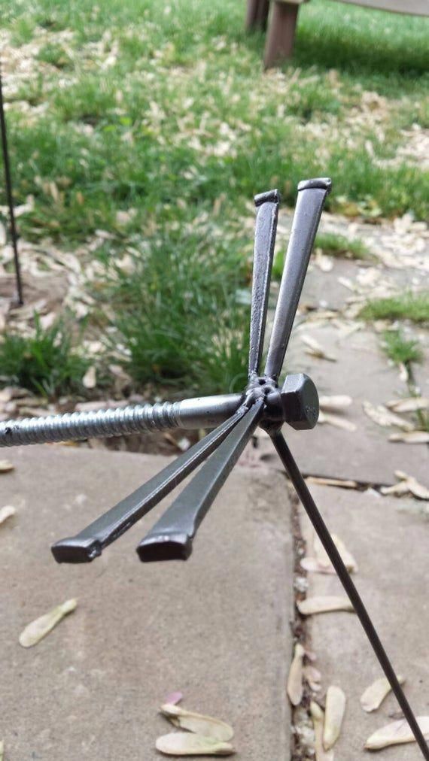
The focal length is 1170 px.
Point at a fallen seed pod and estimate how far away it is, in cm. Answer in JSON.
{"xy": [192, 745], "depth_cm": 64.8}
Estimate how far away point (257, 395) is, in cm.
45.0
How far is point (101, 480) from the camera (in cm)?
84.9
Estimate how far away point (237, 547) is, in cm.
79.5
